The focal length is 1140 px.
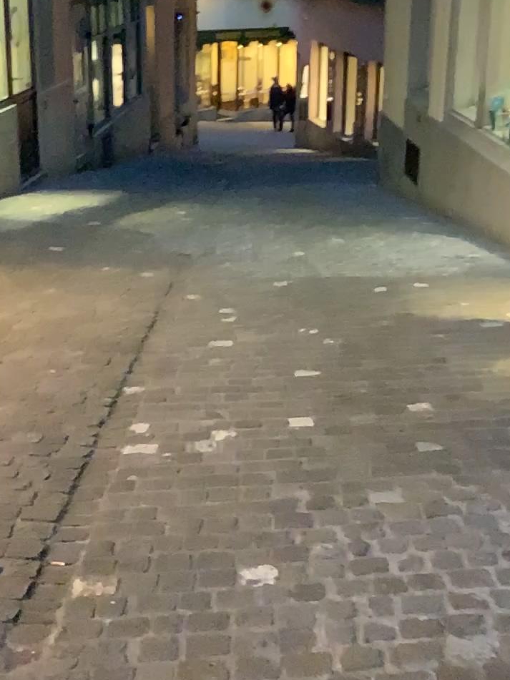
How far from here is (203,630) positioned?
8.57ft

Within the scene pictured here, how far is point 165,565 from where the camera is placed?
2946 millimetres

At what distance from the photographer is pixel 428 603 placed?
105 inches

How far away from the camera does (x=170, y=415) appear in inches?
162

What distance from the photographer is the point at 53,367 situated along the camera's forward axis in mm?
4708

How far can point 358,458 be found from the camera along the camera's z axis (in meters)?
3.65

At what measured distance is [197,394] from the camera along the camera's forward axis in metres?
4.37

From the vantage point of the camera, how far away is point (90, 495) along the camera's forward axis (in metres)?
3.40
